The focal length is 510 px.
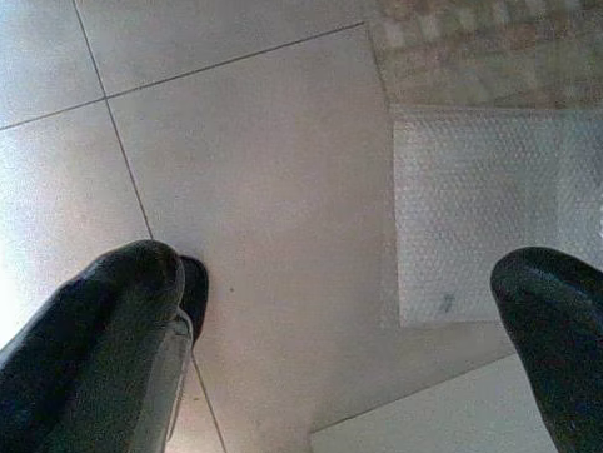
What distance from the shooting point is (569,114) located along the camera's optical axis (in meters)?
0.670

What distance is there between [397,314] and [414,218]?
0.127 meters

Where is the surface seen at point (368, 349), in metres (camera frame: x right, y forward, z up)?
(0.087, 0.663, -0.160)

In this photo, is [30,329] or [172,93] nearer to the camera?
[30,329]

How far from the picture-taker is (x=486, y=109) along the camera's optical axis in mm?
656

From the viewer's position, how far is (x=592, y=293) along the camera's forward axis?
7.7 cm

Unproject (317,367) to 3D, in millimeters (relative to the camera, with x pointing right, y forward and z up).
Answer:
(20, 659, -182)

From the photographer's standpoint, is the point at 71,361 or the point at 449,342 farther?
the point at 449,342

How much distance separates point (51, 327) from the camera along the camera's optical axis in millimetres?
67

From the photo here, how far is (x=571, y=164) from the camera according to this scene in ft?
2.207

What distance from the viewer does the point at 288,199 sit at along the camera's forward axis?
2.088 ft

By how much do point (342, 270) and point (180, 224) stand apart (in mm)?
211

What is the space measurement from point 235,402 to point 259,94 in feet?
1.282

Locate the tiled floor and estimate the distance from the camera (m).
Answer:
(270, 145), 0.628 m

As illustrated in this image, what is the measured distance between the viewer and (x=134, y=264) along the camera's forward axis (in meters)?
0.087

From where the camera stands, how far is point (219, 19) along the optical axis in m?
0.609

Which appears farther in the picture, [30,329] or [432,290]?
[432,290]

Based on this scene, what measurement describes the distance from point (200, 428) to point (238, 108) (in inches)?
16.07
